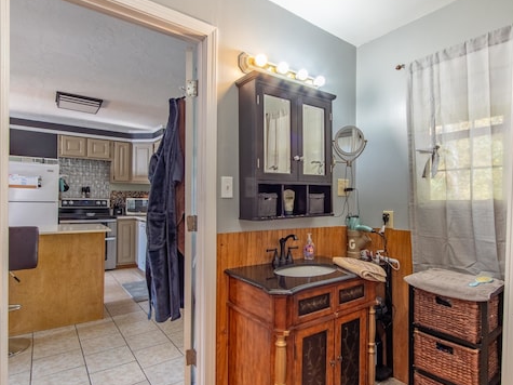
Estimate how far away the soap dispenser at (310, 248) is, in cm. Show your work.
Endpoints: (309, 232), (309, 260)
Real span ≈ 17.9 cm
Span in the image = 260 - 232 = 28 px
Focal length ≈ 310 px
Depth = focal length · real span / span in the image = 310 · 17.9 / 28 = 198.2 cm
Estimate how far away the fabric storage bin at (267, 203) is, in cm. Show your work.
Endpoints: (267, 192), (267, 217)
Real span ≈ 14.2 cm
Span in the image = 217 - 192 = 25 px
Depth = focal length · real span / span in the image = 310 · 14.2 / 25 = 176.1 cm
